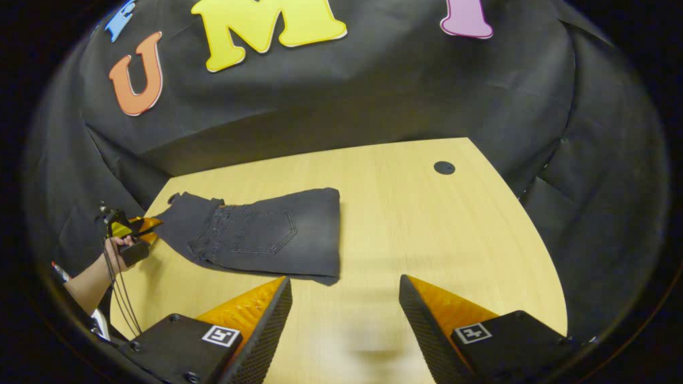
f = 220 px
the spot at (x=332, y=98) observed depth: 49 cm
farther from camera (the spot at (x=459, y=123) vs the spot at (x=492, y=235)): the spot at (x=459, y=123)
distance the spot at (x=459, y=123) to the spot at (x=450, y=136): 6 cm
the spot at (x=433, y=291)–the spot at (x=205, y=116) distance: 67 cm
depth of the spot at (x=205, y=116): 50 cm
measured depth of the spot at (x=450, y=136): 57 cm
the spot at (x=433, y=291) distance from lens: 12 cm
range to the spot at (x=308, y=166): 59 cm
